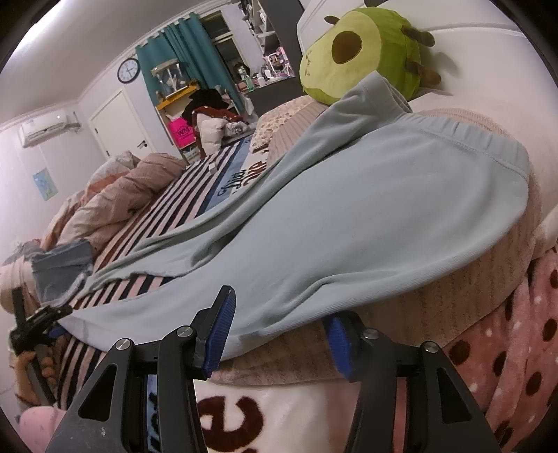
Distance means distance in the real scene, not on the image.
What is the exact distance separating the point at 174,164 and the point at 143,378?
3.882 ft

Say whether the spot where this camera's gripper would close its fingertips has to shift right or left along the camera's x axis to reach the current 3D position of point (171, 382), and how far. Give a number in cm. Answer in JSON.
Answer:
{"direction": "left", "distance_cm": 3.3}

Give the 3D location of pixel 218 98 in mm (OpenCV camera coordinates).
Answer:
(-543, -1370, 1759)

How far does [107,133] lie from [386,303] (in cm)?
404.1

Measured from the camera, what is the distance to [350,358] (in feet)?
0.22

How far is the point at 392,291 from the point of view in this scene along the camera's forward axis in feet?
0.28

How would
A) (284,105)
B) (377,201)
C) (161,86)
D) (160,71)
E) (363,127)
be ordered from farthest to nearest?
(161,86) → (160,71) → (284,105) → (363,127) → (377,201)

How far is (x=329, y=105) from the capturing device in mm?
416

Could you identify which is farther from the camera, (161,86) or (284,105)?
(161,86)

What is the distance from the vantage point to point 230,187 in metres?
0.56

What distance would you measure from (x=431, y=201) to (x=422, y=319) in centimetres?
7.3

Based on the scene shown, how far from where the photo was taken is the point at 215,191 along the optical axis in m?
0.60

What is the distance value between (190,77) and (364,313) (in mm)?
3136

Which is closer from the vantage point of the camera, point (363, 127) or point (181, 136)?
point (363, 127)

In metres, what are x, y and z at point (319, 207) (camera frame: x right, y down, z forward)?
(0.033, -0.021, 0.149)

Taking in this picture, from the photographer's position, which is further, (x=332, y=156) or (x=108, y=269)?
(x=108, y=269)

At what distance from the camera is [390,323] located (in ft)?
0.36

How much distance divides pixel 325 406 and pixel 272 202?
185 mm

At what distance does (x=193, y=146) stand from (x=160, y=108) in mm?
748

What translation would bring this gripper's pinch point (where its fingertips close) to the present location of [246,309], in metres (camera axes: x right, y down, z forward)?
(-0.020, 0.017, 0.022)

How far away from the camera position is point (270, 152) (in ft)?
1.53

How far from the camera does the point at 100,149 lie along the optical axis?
256.0cm

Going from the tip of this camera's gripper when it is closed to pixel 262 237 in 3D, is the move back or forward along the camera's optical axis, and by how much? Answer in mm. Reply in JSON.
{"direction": "forward", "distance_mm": 55}

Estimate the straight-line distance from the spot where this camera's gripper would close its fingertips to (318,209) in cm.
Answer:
6.7

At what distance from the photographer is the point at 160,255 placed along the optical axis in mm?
402

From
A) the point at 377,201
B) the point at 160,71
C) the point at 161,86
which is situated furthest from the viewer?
the point at 161,86

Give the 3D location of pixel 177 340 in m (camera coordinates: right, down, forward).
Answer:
(-0.037, 0.041, 0.071)
